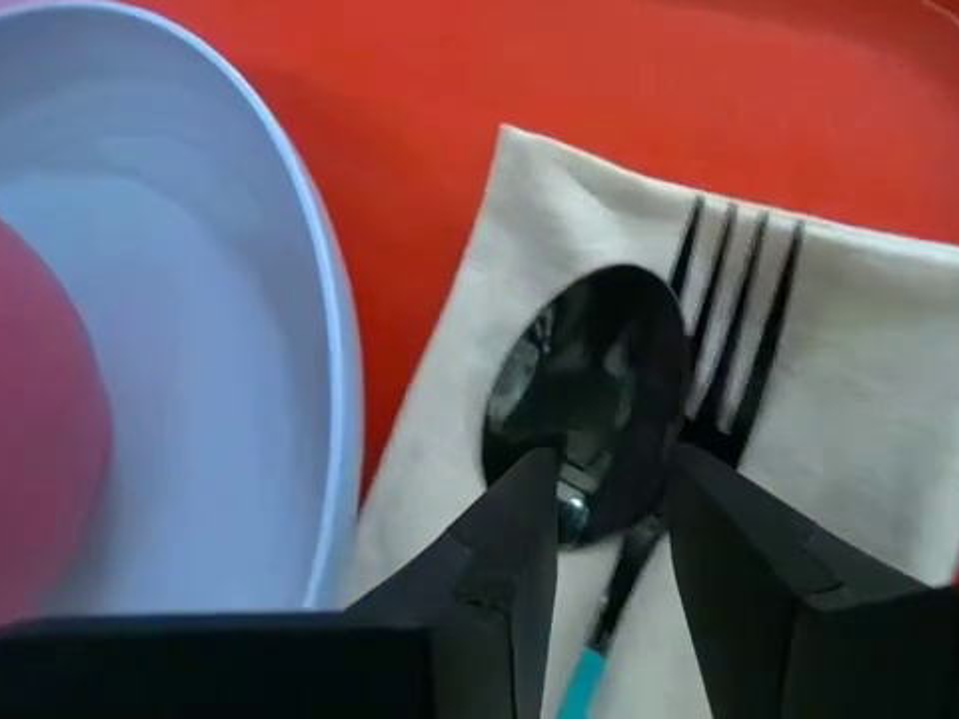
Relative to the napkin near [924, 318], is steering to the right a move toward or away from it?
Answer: toward
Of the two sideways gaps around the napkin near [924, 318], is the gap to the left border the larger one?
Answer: yes
